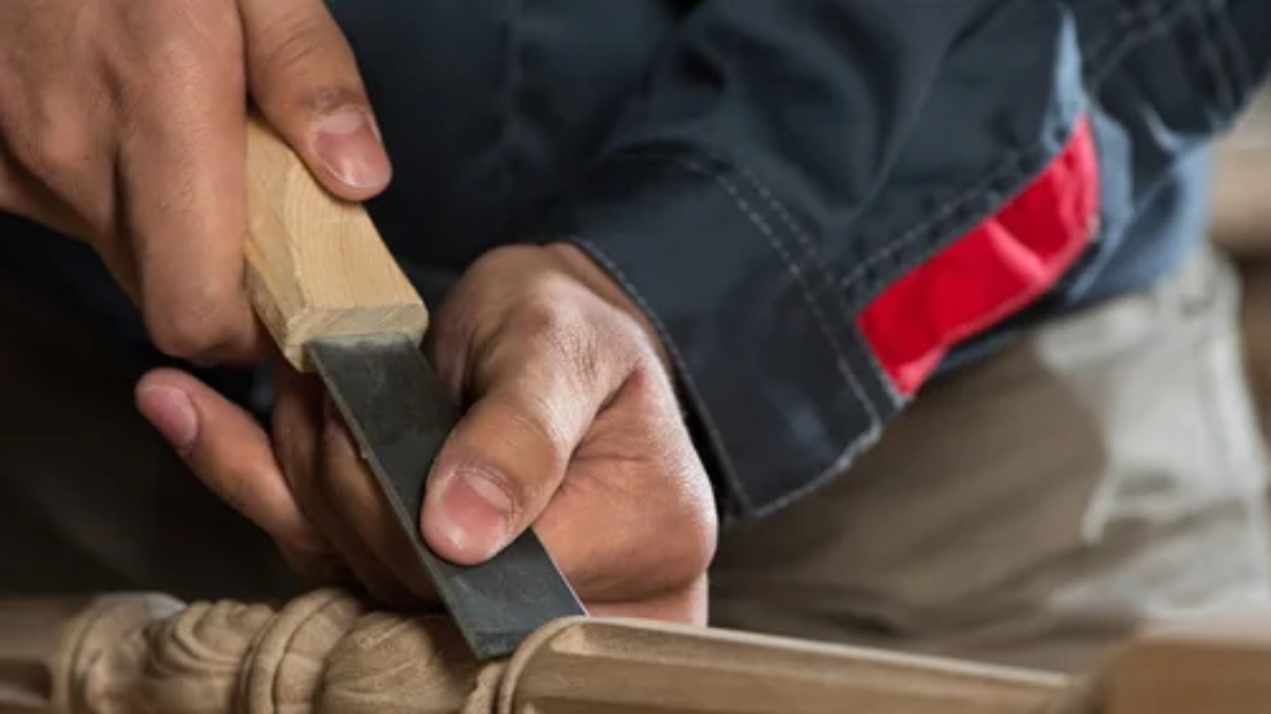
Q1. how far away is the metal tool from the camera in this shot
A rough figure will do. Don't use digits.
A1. Seven hundred twenty-one millimetres

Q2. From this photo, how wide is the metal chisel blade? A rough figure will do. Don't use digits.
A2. Twenty-three millimetres

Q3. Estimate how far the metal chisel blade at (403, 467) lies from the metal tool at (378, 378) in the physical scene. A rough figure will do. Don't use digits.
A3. Twenty-six millimetres

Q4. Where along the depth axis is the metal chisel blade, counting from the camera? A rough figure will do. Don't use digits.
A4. Seven hundred five millimetres

